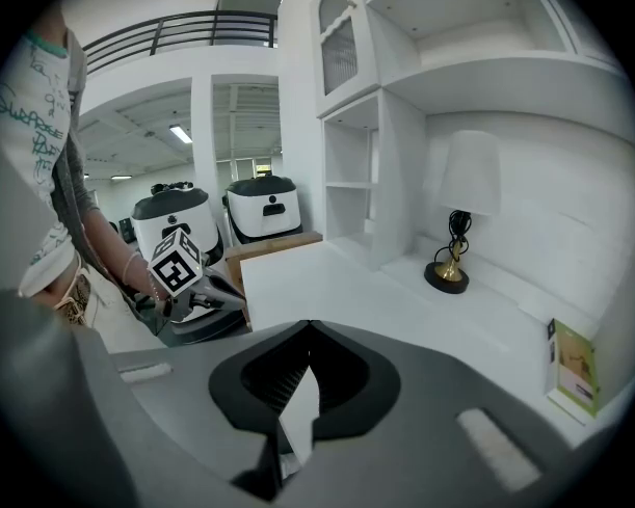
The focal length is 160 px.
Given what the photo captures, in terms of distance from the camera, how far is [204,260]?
252 millimetres

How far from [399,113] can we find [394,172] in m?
0.16

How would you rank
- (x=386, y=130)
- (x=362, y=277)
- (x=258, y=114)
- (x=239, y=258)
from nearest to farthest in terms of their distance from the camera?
(x=386, y=130) → (x=362, y=277) → (x=239, y=258) → (x=258, y=114)

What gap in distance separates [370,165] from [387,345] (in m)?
0.74

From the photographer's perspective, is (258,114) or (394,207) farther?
(258,114)

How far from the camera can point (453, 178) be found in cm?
25.7

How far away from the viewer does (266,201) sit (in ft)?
3.31

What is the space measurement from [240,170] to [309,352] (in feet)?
16.33

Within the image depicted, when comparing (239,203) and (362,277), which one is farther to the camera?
(239,203)

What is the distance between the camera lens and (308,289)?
41.4cm

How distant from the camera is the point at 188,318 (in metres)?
0.85

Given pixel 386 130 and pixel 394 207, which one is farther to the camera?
pixel 394 207

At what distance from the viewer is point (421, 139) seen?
14.37 inches

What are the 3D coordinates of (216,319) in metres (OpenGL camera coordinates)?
(-0.705, -0.472, -0.956)

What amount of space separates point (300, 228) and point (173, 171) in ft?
16.39

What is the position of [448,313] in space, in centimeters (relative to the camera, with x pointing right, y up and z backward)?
(30.2, -14.0, -29.5)

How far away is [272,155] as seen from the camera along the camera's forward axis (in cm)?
376.8

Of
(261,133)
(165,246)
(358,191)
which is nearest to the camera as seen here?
(165,246)

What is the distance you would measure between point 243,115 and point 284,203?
9.209 ft

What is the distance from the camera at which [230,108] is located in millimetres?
1791

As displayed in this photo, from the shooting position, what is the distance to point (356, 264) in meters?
0.51

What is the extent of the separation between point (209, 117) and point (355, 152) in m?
1.67

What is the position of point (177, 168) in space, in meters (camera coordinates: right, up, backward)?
(-4.116, 2.452, -3.262)
